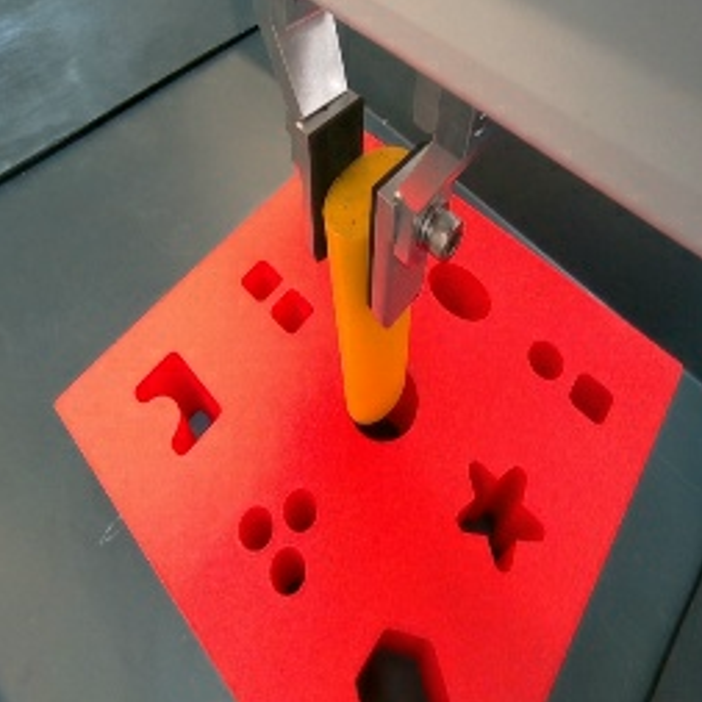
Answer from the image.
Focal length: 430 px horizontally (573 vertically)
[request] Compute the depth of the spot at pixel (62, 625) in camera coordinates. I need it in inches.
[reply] 8.5in
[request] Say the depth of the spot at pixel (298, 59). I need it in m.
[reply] 0.123m
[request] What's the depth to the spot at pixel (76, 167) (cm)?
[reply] 35.9cm
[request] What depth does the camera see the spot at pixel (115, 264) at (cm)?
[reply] 31.5cm
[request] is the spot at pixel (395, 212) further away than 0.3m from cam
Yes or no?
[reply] no
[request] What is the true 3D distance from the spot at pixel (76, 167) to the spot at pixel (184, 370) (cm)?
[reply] 22.8cm
